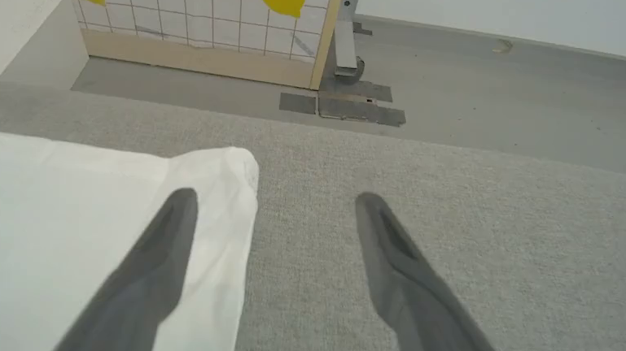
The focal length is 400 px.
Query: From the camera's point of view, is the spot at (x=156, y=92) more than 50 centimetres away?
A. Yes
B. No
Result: A.
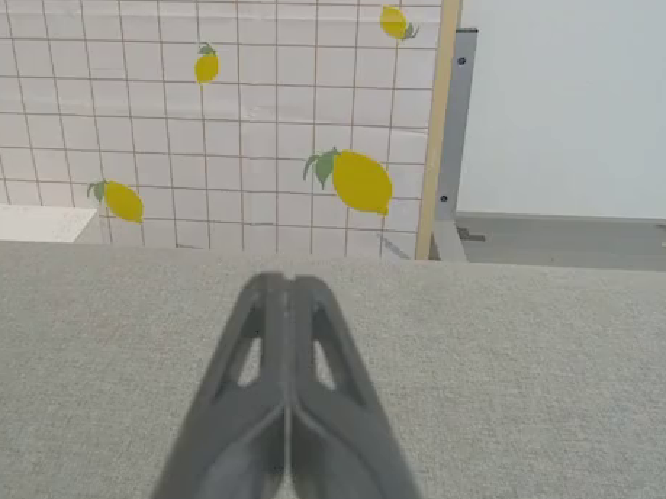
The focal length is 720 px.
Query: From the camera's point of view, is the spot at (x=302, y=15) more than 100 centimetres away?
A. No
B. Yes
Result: A.
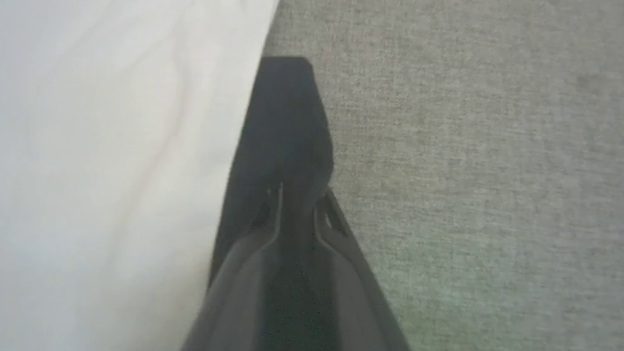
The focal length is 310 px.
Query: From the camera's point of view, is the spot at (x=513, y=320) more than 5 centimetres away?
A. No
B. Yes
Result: B.
